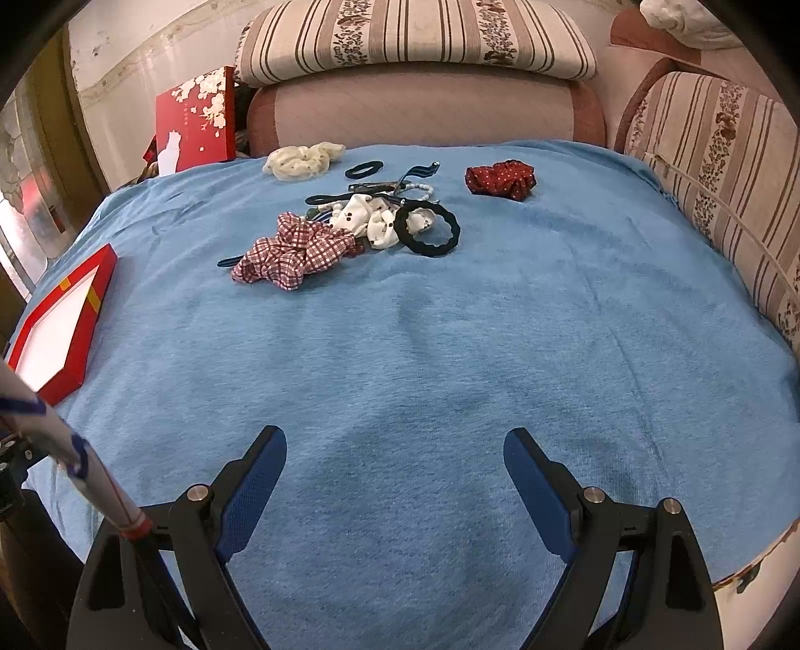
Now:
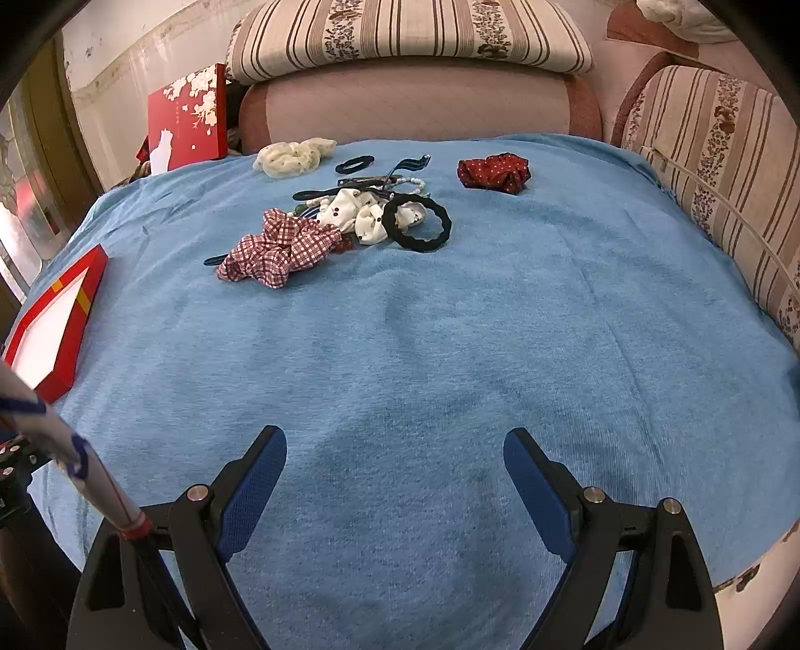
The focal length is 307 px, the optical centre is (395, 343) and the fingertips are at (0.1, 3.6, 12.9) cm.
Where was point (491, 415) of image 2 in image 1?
[502, 412]
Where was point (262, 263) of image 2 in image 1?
[277, 265]
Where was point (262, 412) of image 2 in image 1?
[280, 409]
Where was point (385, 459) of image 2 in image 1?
[400, 453]
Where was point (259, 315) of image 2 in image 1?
[275, 315]
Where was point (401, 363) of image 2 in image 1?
[414, 364]
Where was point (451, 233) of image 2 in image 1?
[460, 239]
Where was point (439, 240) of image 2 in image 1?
[448, 245]
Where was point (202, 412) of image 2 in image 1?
[219, 409]
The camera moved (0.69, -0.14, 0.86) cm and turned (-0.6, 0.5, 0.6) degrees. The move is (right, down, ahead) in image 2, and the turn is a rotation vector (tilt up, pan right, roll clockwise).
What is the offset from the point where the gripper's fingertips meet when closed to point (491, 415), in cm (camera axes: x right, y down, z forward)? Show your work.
In image 1: (502, 412)
Lens distortion: small
With the camera's turn undone = (502, 412) rotated by (0.6, -0.5, -0.6) degrees = (499, 407)
Parallax in x = 499 - 491 = 8 px, too small to triangulate
Depth by eye ≈ 14.9 cm
Right of the camera ≈ 4.9 cm
Down from the camera ≈ 3.6 cm
Offset = (right, down, depth) - fingertips = (4.9, 3.6, 14.9) - (0.1, 3.6, 12.9) = (4.8, 0.0, 2.0) cm
If I closed now, would that point be between the fingertips? no
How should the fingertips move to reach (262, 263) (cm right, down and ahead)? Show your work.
In image 1: (277, 265)
Lens distortion: too large to triangulate
Depth by eye ≈ 21.2 cm
Right of the camera ≈ -10.1 cm
Down from the camera ≈ -6.1 cm
Offset = (right, down, depth) - fingertips = (-10.1, -6.1, 21.2) - (0.1, 3.6, 12.9) = (-10.2, -9.7, 8.3) cm
If I closed now, would that point be between the fingertips? no
